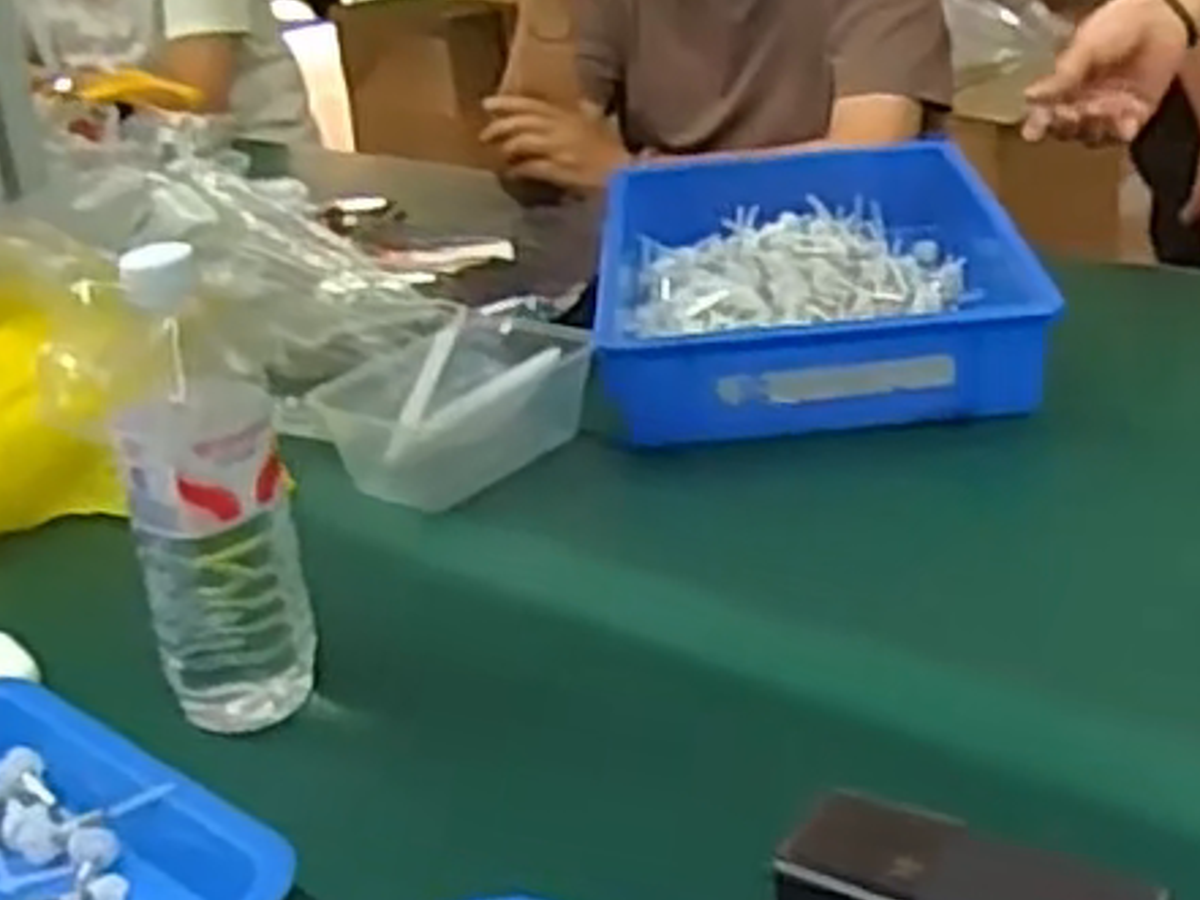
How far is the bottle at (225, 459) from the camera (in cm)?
75.0
